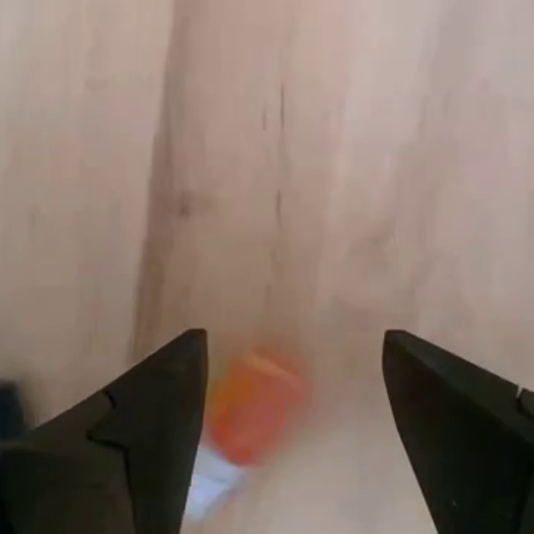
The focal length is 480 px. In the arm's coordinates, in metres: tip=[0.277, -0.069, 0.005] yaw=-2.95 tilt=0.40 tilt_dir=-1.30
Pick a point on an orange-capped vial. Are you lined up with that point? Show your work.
Orange-capped vial: at (249, 408)
Going straight down, the gripper lands at: (295, 347)
Gap right in the image ≈ -0.011 m
Gap up in the image ≈ -0.016 m
Image right, in the arm's axes = (cos(yaw), sin(yaw)) = (cos(-2.95), sin(-2.95)) = (-0.982, -0.190)
Image up, in the arm's axes = (-sin(yaw), cos(yaw)) = (0.190, -0.982)
Move = gap right × image right + gap up × image up = -0.011 × (-0.982, -0.190) + (-0.016) × (0.190, -0.982) = (0.008, 0.018) m
Goal = tip + move = (0.277, -0.069) + (0.008, 0.018) = (0.285, -0.051) m
Length of the move = √(0.008² + 0.018²) = 0.01970 m
Lined up (within 0.02 m)? 0.01970 < 0.02, so yes
